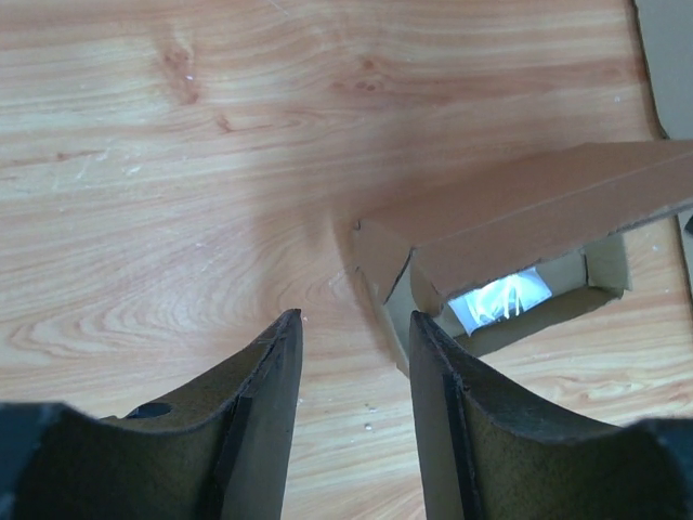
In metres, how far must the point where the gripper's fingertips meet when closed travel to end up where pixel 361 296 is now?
0.105

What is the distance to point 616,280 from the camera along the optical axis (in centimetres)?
25.9

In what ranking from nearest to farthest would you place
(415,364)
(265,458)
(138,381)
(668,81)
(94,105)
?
(265,458), (415,364), (94,105), (138,381), (668,81)

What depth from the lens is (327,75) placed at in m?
0.235

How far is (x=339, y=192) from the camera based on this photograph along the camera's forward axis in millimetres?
244

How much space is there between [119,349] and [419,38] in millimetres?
220

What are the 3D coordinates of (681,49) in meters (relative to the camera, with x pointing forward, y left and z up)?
(0.261, -0.192, 0.121)

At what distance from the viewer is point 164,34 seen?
0.221 metres

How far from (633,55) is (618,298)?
138 mm

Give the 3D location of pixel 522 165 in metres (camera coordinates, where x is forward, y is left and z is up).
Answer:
(0.246, -0.094, 0.050)

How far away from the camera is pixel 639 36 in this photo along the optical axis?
258mm

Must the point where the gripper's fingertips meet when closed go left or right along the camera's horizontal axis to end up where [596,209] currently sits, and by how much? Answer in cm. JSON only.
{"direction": "right", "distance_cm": 7.8}

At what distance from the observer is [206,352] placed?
0.245 meters

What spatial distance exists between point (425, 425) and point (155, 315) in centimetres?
17.0

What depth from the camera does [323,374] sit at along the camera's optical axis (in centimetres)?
25.6

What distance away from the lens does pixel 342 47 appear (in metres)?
0.234

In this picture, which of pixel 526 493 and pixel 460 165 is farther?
pixel 460 165

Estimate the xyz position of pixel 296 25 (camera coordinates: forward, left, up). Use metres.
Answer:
(0.230, 0.024, 0.115)

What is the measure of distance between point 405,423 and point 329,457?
0.047 metres

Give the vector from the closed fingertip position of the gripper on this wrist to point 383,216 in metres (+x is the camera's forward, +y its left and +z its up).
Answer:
(0.072, -0.015, 0.040)

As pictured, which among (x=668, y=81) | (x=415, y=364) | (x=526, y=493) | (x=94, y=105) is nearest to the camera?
(x=526, y=493)

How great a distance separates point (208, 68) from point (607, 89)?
0.217m

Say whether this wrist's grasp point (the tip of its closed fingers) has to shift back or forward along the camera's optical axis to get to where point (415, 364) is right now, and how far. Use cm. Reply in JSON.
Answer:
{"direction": "back", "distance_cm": 1.8}

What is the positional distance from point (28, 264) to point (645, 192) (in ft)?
0.861

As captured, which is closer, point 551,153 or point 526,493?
point 526,493

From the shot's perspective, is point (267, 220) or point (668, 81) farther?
point (668, 81)

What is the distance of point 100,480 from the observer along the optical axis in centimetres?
3.9
